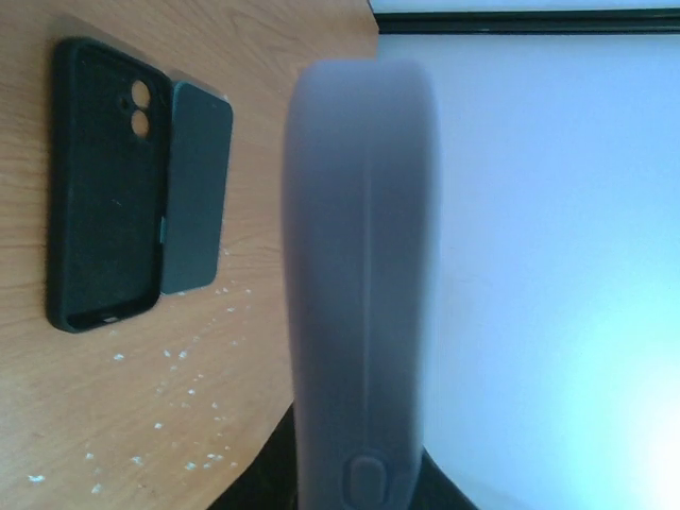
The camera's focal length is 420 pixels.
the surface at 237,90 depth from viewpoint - 352 mm
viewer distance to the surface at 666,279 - 718 mm
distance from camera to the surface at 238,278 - 399 mm
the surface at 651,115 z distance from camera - 706 mm
